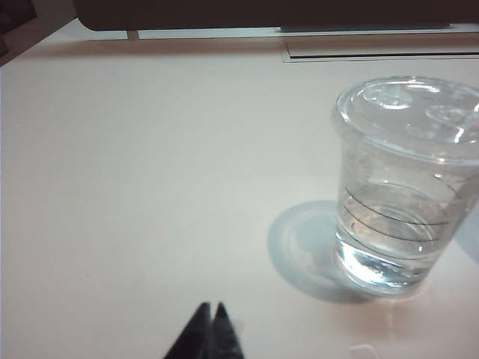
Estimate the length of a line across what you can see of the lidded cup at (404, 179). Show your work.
Physical size: about 14.5 cm
Opposite edges: (401, 295), (408, 76)
Size in pixels = sqrt((408 - 401)^2 + (295 - 76)^2) = 219 px
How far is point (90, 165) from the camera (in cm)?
36.7
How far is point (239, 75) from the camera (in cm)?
56.3
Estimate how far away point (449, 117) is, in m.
0.18
